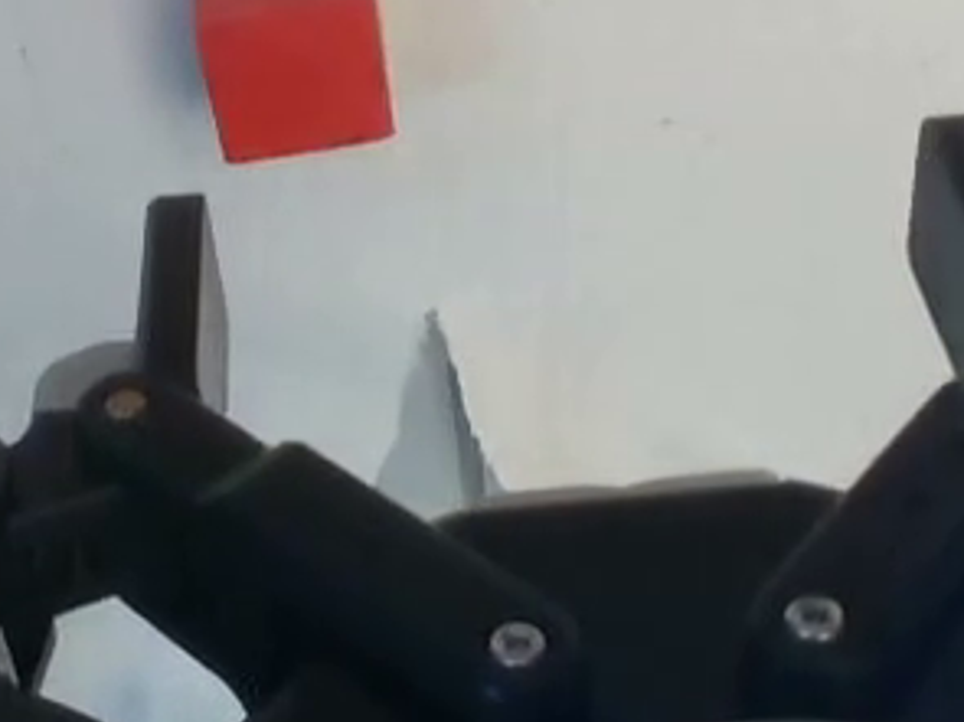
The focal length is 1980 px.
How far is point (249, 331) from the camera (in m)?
0.674
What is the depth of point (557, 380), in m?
0.697
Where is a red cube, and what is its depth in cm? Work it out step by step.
Location: (289, 34)
Edges: (196, 49), (380, 19)
Apparent size = sqrt((380 - 196)^2 + (49 - 19)^2) = 186 px
True size: about 5.0 cm
Depth = focal length * true size / apparent size = 1980 * 5.0 / 186 = 53.2 cm
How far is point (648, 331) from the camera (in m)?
0.683
